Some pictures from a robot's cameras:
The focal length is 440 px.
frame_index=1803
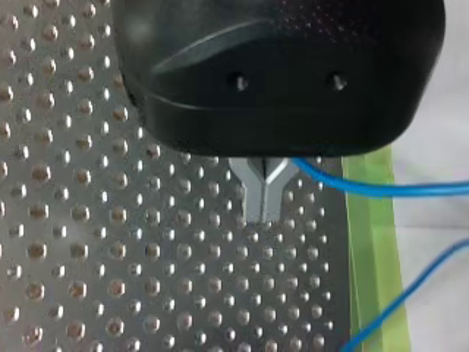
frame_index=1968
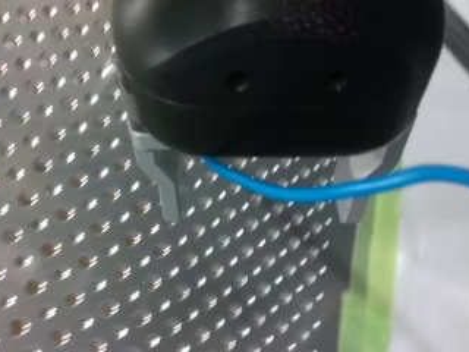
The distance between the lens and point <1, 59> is 243 mm.
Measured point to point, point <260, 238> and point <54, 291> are 140 mm apart.
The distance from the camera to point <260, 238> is 311 mm.
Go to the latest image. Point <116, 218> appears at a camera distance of 256 mm.
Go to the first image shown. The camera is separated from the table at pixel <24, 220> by 219 mm.
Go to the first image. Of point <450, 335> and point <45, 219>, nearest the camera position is point <45, 219>.
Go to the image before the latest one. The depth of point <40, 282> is 218 mm.
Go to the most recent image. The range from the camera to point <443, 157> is 486 mm.
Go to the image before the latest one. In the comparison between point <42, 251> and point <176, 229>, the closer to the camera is point <42, 251>.
